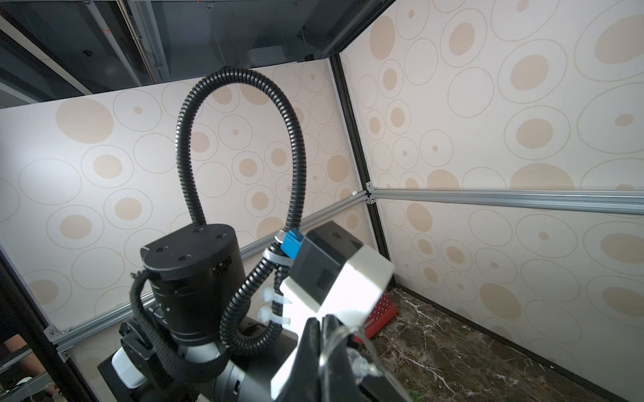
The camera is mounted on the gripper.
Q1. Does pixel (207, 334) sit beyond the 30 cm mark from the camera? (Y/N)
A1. N

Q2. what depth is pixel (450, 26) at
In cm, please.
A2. 52.0 cm or so.

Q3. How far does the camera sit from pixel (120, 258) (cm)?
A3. Approximately 60.6 cm.

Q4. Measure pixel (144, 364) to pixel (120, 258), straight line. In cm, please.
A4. roughly 58.1 cm

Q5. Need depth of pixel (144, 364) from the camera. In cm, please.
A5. About 18.3 cm from the camera.

